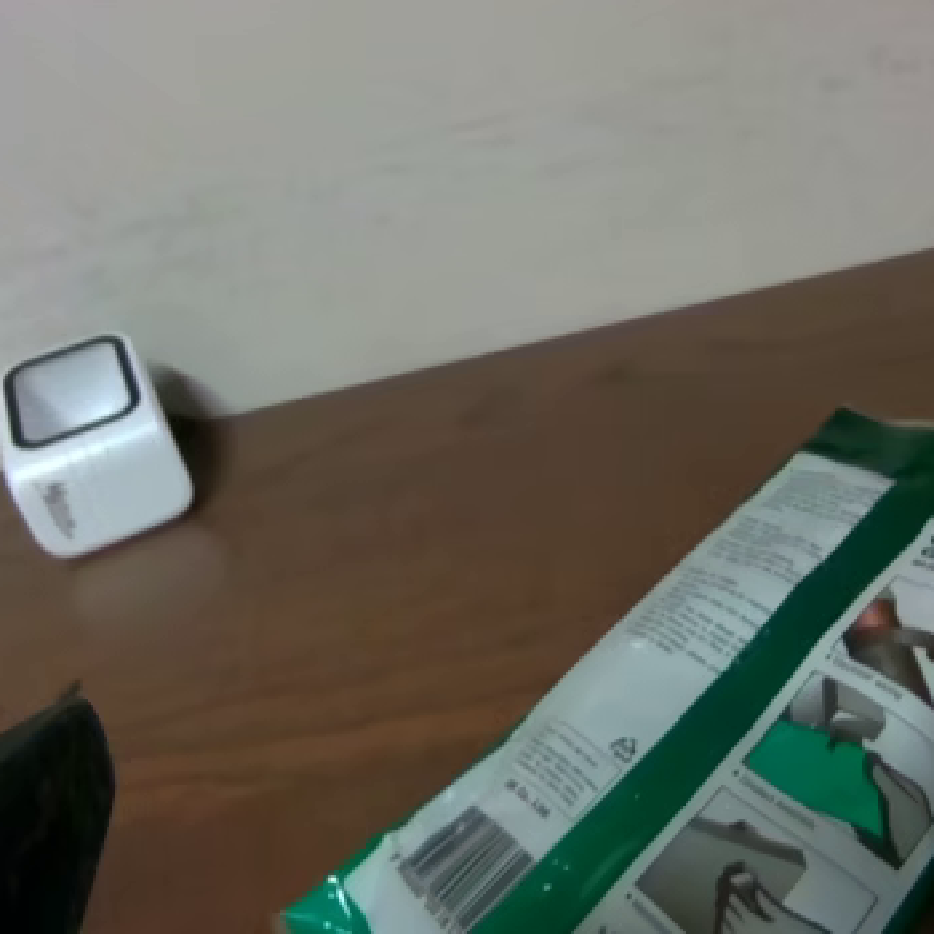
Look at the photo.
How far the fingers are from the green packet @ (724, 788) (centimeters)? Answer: about 17.9 cm
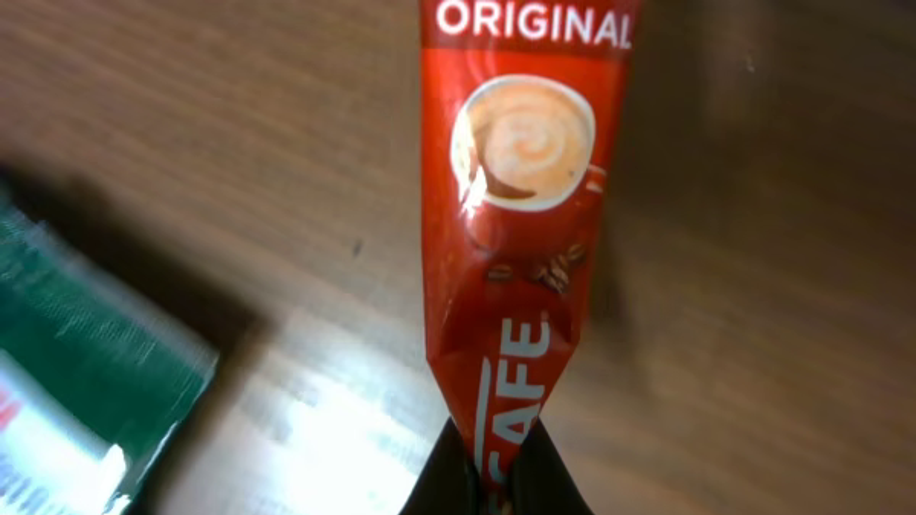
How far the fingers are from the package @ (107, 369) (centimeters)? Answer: about 12.5 cm
